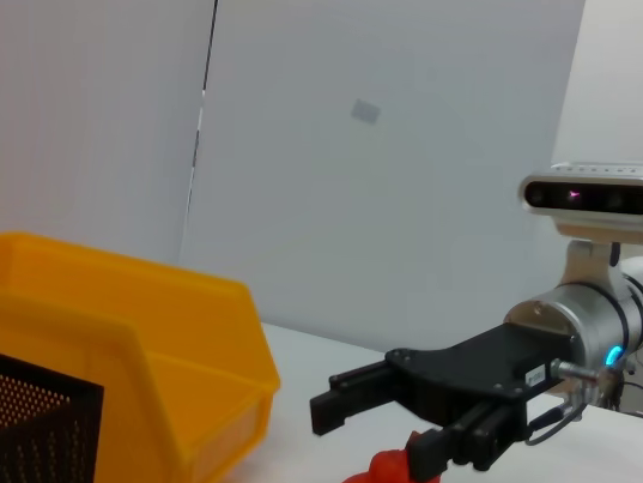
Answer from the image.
**Question:** Of point (150,4) and point (240,210), which has the smaller depth?
**Answer:** point (150,4)

**Question:** Point (519,373) or point (155,103), farther from camera?
**Answer:** point (155,103)

**Question:** Estimate the distance from the camera to point (440,163). Use mm.
**Answer:** about 786 mm

**Question:** Can you tell how far point (167,361) is from the camera in mm?
**Answer:** about 480 mm

**Question:** the depth at point (539,381) in mm?
**Answer:** about 359 mm

**Question:** How far are point (155,103) and point (240,210) from each other in mm?
**Answer:** about 158 mm

